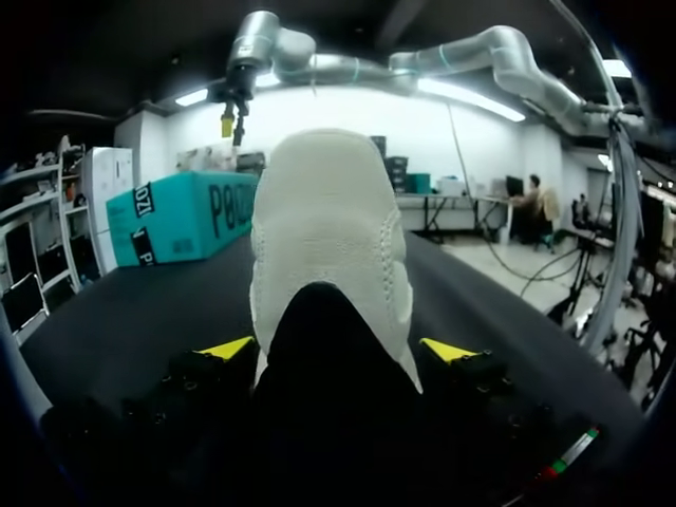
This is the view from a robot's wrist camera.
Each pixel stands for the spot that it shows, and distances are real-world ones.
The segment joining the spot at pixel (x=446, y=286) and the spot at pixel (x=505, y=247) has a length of 11.5 feet.
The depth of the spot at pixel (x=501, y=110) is 8.3 feet.
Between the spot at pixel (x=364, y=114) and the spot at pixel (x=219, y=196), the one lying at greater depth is the spot at pixel (x=364, y=114).
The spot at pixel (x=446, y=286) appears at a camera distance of 0.7 feet.
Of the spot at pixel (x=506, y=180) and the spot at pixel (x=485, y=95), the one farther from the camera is the spot at pixel (x=506, y=180).
